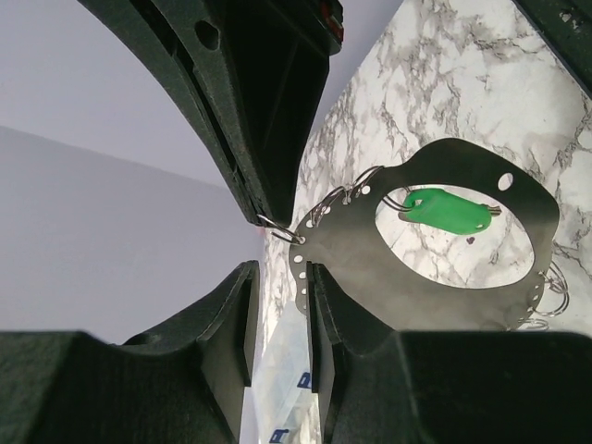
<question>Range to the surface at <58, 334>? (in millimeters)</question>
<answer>It's 35 mm away.</answer>
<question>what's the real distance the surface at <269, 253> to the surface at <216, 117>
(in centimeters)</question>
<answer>76.9 cm</answer>
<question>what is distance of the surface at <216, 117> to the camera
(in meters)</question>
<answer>About 0.140 m.</answer>
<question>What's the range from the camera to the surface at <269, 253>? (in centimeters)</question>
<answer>Approximately 90.0 cm.</answer>
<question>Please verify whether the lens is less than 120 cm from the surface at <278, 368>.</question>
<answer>yes</answer>
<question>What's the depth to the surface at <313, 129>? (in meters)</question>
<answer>Its depth is about 0.843 m.</answer>
